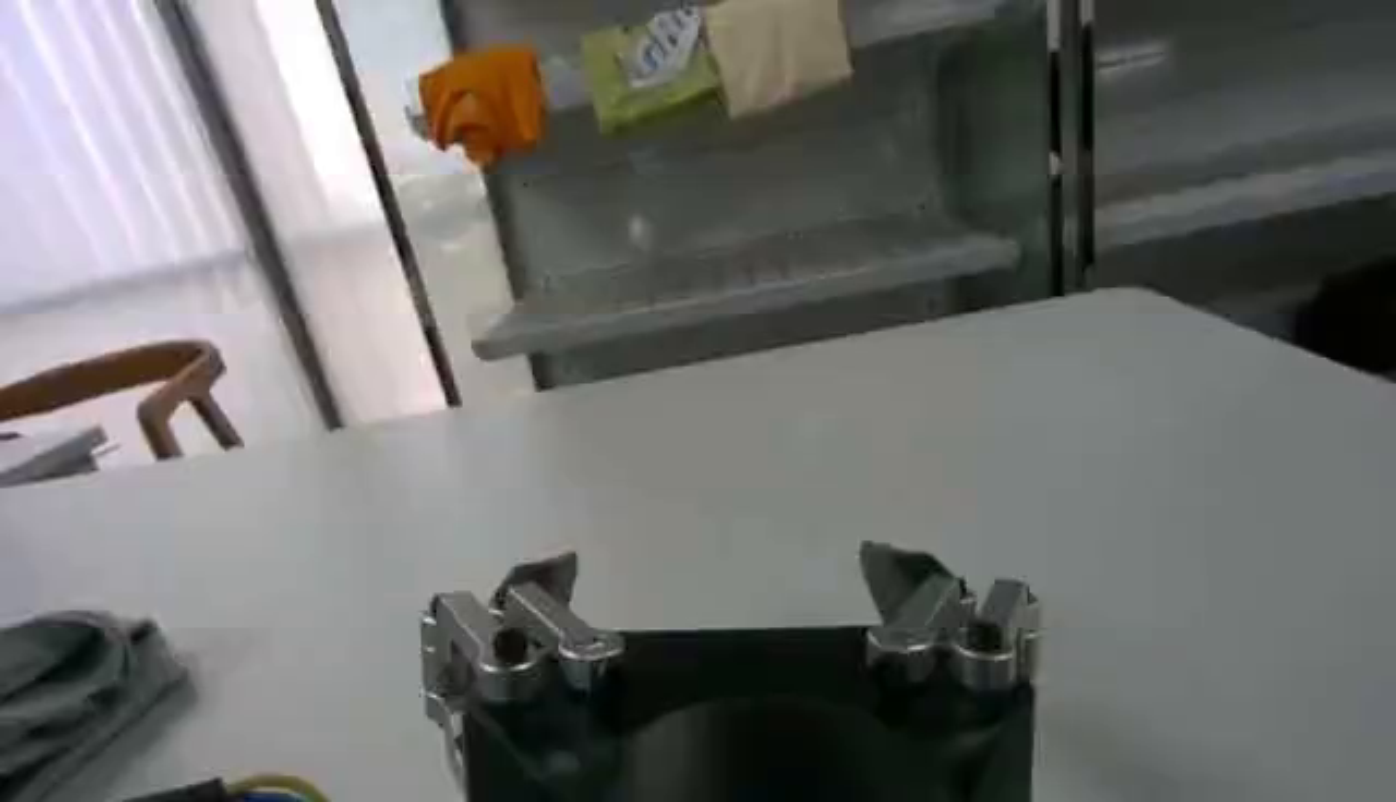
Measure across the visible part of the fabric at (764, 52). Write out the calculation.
Real span ≈ 18.9 cm
Opposite edges: (717, 62), (845, 35)
Span in the image = sqrt((845 - 717)^2 + (62 - 35)^2) = 131 px
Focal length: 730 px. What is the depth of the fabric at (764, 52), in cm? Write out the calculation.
Depth = focal length * real span / span in the image = 730 * 18.9 / 131 = 105.3 cm
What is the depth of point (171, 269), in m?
1.851
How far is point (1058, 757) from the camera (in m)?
0.220
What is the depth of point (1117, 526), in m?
0.320
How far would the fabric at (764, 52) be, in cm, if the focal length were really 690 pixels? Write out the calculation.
Depth = focal length * real span / span in the image = 690 * 18.9 / 131 = 99.5 cm
